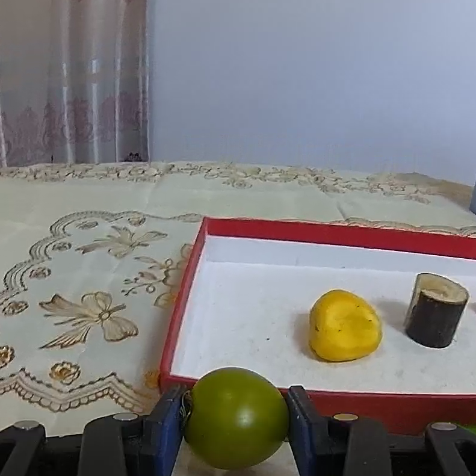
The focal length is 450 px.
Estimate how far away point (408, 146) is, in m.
1.122
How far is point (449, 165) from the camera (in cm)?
110.2
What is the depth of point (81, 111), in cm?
114.4
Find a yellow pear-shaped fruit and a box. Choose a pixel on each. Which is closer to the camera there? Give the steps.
Yellow pear-shaped fruit: at (344, 323), depth ≈ 24.0 cm
Box: at (254, 277), depth ≈ 33.1 cm
Comparison: 24.0 < 33.1
Answer: yellow pear-shaped fruit
